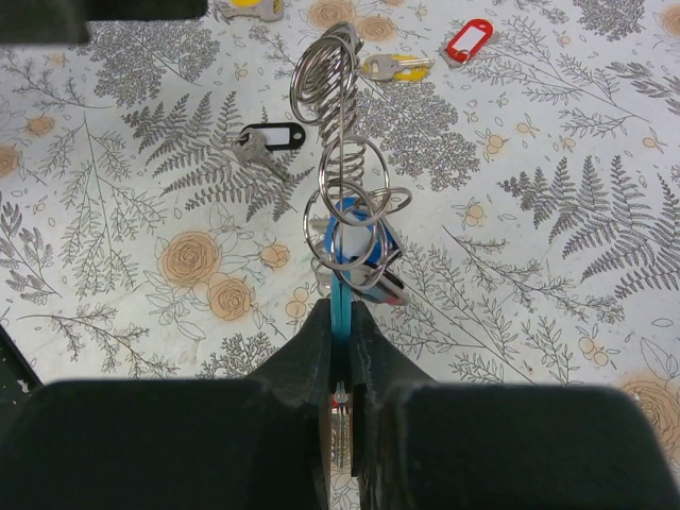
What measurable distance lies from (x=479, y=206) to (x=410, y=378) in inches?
8.74

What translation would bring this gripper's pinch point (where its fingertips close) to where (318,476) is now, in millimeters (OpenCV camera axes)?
(-3, 15, -86)

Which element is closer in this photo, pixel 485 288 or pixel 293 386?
pixel 293 386

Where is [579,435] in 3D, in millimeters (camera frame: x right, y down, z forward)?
(18, 13, 31)

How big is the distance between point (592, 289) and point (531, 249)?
43 mm

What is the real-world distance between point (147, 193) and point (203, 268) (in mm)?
74

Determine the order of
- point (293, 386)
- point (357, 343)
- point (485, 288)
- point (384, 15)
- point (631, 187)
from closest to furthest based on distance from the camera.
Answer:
1. point (293, 386)
2. point (357, 343)
3. point (485, 288)
4. point (631, 187)
5. point (384, 15)

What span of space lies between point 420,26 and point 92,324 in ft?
1.09

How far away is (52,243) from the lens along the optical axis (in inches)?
11.11

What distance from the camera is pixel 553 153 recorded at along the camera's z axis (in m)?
0.29

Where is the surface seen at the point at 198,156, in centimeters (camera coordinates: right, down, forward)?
(-10.6, -7.5, 30.2)

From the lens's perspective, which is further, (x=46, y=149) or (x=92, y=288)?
(x=46, y=149)

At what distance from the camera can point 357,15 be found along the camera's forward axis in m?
0.35

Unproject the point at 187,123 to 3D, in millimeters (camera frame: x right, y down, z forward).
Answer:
(-118, -103, 313)

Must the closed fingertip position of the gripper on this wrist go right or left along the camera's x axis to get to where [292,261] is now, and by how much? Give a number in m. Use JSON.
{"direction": "left", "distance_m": 0.032}

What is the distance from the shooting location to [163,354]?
9.94 inches

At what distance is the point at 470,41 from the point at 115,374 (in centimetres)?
34.8

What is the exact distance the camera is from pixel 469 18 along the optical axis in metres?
0.34

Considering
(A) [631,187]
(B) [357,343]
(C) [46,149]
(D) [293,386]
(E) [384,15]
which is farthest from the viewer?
(E) [384,15]

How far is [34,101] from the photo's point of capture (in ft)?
1.07

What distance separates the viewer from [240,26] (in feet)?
1.14

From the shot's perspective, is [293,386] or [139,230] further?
[139,230]

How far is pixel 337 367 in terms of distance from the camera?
0.374ft

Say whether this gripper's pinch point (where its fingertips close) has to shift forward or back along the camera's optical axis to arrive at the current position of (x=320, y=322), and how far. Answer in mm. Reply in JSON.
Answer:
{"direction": "back", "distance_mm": 31}

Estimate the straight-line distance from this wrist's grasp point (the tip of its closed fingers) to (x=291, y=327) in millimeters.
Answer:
113

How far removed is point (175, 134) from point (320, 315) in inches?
9.67

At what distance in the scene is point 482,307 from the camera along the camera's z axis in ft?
0.84
